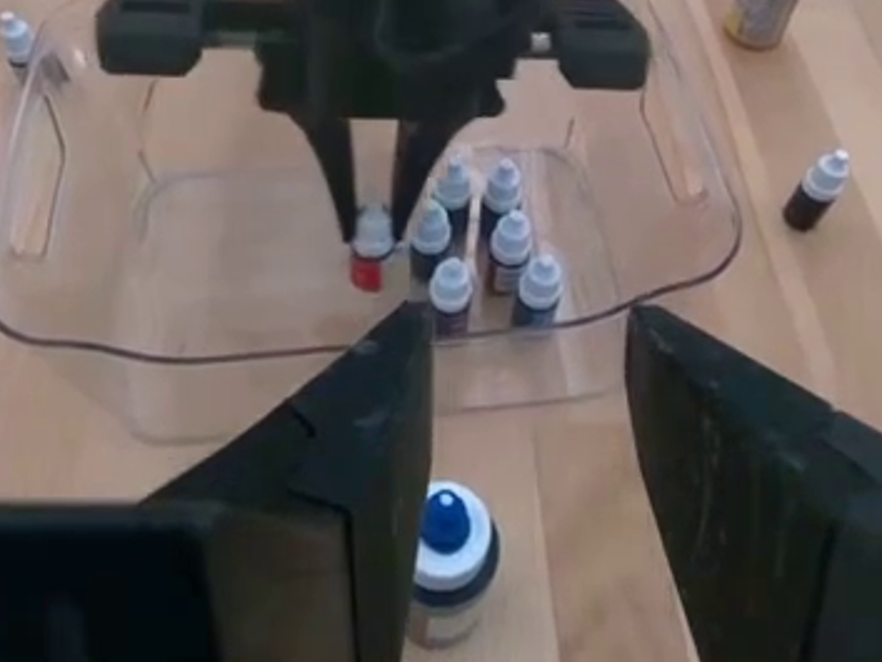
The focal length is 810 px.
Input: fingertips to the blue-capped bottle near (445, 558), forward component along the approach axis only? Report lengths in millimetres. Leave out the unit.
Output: 84
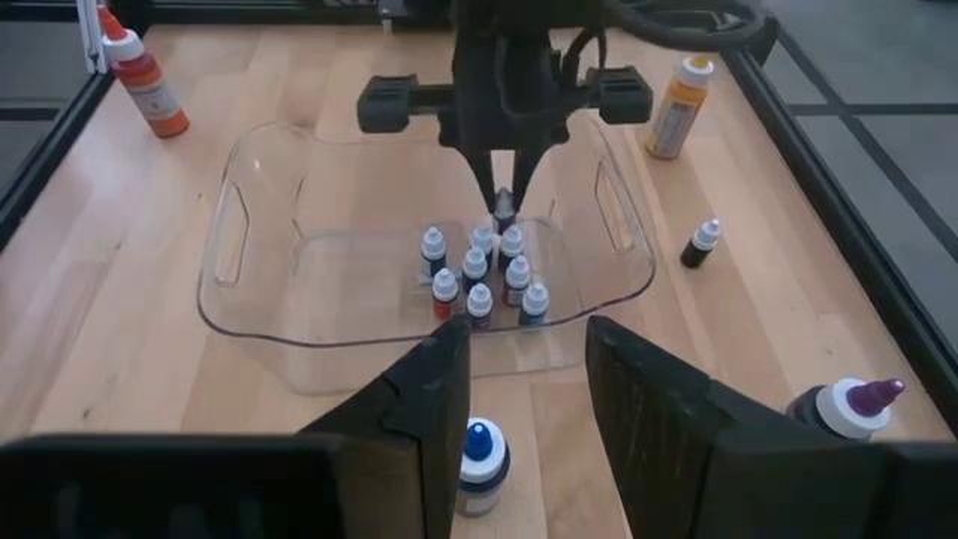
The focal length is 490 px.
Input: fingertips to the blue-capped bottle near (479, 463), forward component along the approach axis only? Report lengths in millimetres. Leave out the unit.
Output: 89
